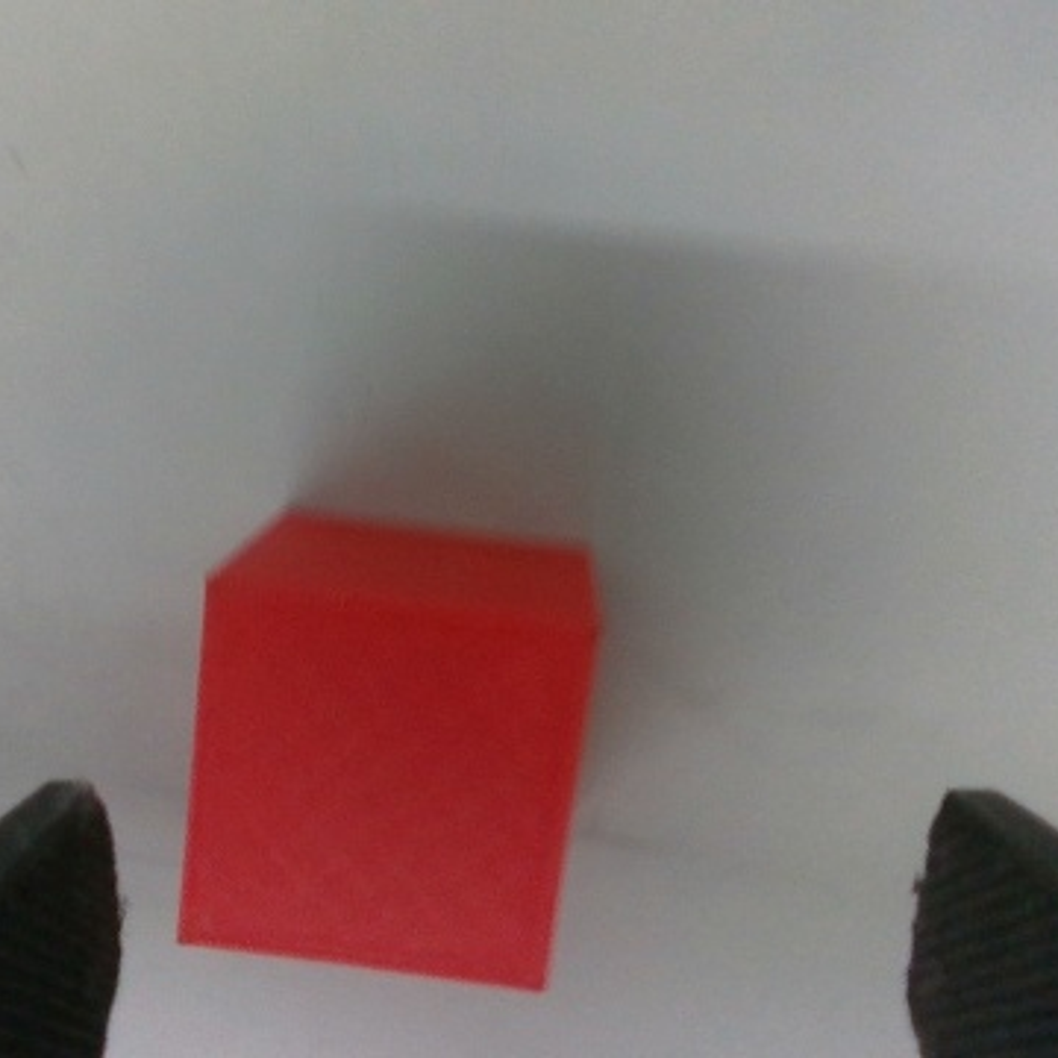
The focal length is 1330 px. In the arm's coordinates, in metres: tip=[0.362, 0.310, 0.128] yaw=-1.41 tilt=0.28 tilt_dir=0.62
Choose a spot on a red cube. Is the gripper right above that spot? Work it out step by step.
Red cube: pixel (389, 736)
Going straight down, the gripper lands at: (541, 749)
Error right in the picture ~ -0.018 m
Error up in the picture ~ 0.001 m
Picture right, in the arm's axes = (cos(yaw), sin(yaw)) = (cos(-1.41), sin(-1.41)) = (0.160, -0.987)
Picture up, in the arm's axes = (-sin(yaw), cos(yaw)) = (0.987, 0.160)
Move = error right * picture right + error up * picture up = -0.018 * (0.160, -0.987) + 0.001 * (0.987, 0.160) = (-0.002, 0.018) m
Target = tip + move = (0.362, 0.310) + (-0.002, 0.018) = (0.360, 0.328) m
Length of the move = sqrt((-0.002)**2 + 0.018**2) = 0.018 m
Lined up (within 0.02 m)? 0.018 < 0.02, so yes
